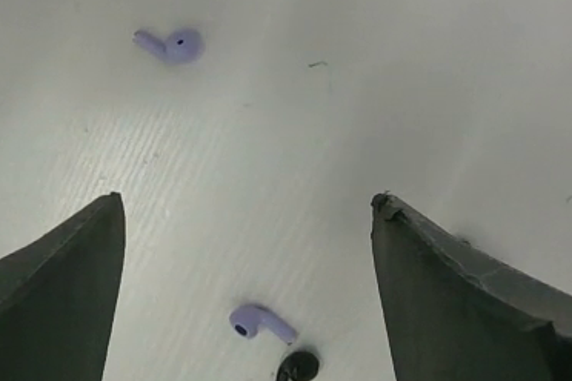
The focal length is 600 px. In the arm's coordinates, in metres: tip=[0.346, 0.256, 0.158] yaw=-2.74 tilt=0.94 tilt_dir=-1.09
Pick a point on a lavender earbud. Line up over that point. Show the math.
Lavender earbud: at (249, 317)
Spot straight below the gripper: (280, 186)
Error right in the image ≈ -0.015 m
Error up in the image ≈ -0.062 m
Image right, in the arm's axes = (cos(yaw), sin(yaw)) = (cos(-2.74), sin(-2.74)) = (-0.920, -0.391)
Image up, in the arm's axes = (-sin(yaw), cos(yaw)) = (0.391, -0.920)
Move = error right · image right + error up · image up = -0.015 · (-0.920, -0.391) + (-0.062) · (0.391, -0.920) = (-0.010, 0.063) m
Goal = tip + move = (0.346, 0.256) + (-0.010, 0.063) = (0.336, 0.319) m
Distance to move = √((-0.010)² + 0.063²) = 0.064 m
Already lined up (within 0.02 m)? 0.064 ≥ 0.02, so no
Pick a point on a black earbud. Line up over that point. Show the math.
Black earbud: at (302, 366)
Spot straight below the gripper: (280, 186)
Error right in the image ≈ 0.010 m
Error up in the image ≈ -0.085 m
Image right, in the arm's axes = (cos(yaw), sin(yaw)) = (cos(-2.74), sin(-2.74)) = (-0.920, -0.391)
Image up, in the arm's axes = (-sin(yaw), cos(yaw)) = (0.391, -0.920)
Move = error right · image right + error up · image up = 0.010 · (-0.920, -0.391) + (-0.085) · (0.391, -0.920) = (-0.042, 0.074) m
Goal = tip + move = (0.346, 0.256) + (-0.042, 0.074) = (0.304, 0.330) m
Distance to move = √((-0.042)² + 0.074²) = 0.085 m
Already lined up (within 0.02 m)? 0.085 ≥ 0.02, so no
